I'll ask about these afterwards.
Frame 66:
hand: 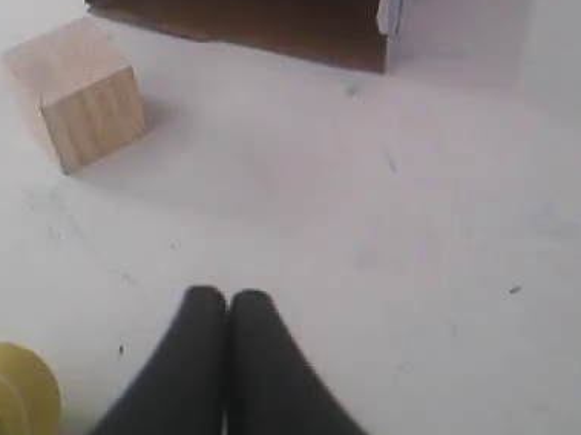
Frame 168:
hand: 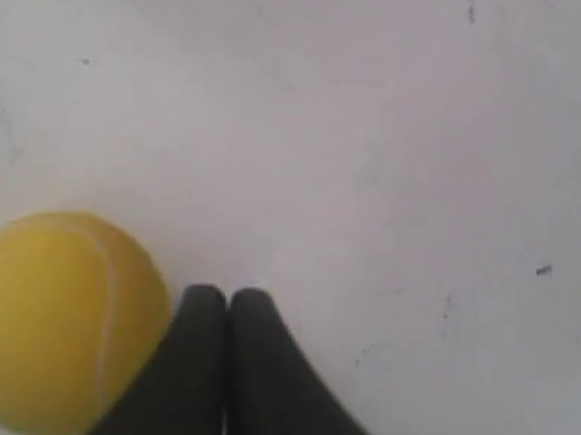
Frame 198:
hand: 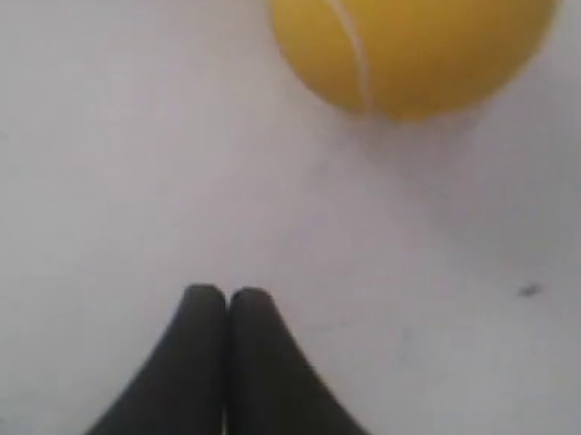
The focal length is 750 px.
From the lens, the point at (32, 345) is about 0.17 m away.
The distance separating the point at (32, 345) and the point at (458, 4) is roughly 0.12 m.
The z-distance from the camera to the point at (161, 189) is 0.18 m.
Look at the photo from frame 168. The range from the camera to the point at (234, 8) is 0.25 m.
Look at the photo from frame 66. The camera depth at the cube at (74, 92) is 0.41 m.
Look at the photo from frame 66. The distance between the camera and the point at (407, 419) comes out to 0.37 m.
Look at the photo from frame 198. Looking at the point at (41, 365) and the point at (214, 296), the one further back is the point at (41, 365).
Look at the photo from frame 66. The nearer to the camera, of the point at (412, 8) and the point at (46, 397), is the point at (46, 397).
